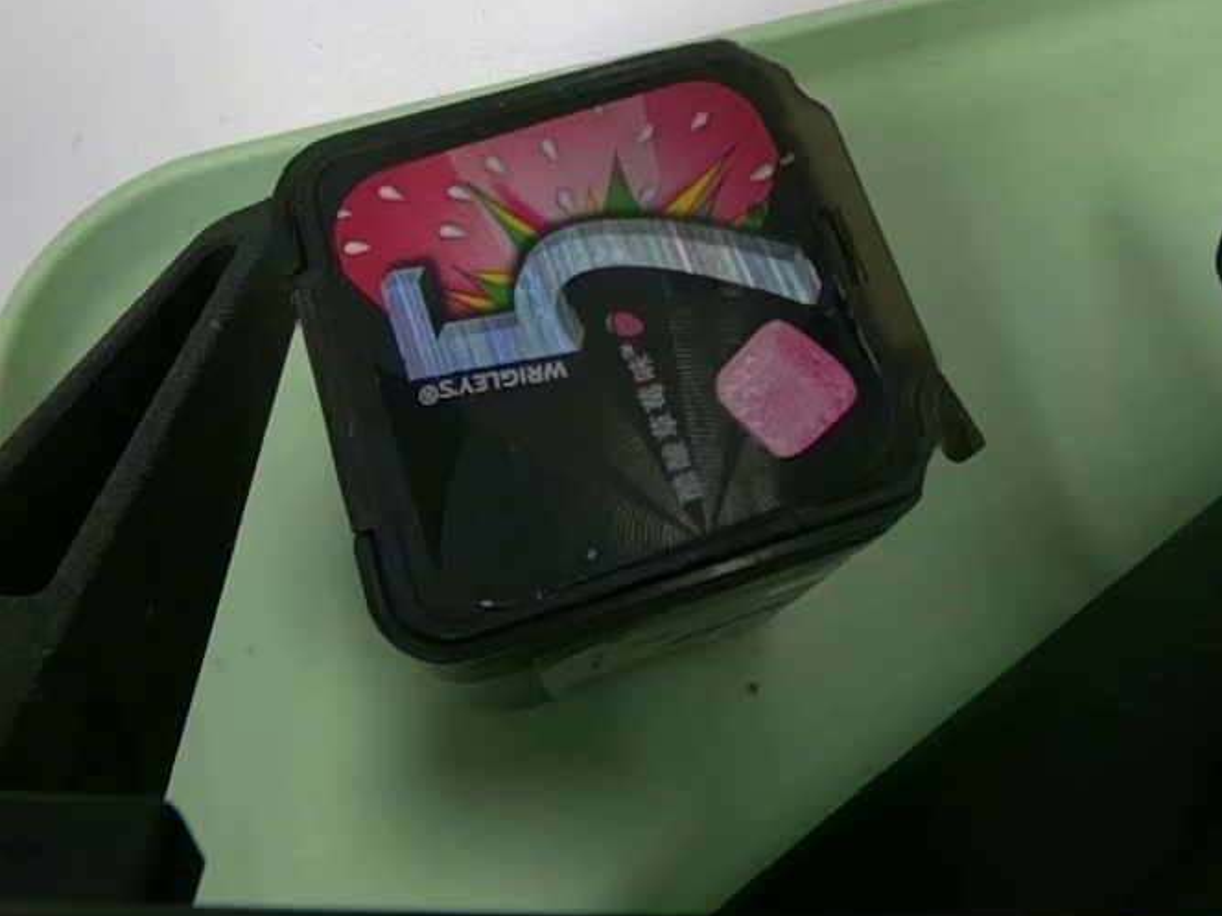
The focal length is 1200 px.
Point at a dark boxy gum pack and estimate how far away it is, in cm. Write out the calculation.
Position in the image: (642, 410)
Edges: (333, 446), (903, 288)
Size in pixels = √((903 − 333)² + (446 − 288)²) = 591 px
Physical size ≈ 4.4 cm
Depth = focal length × physical size / size in pixels = 1200 × 4.4 / 591 = 8.9 cm
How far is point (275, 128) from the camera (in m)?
0.18
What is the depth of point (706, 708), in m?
0.15
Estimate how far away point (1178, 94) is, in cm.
19.2
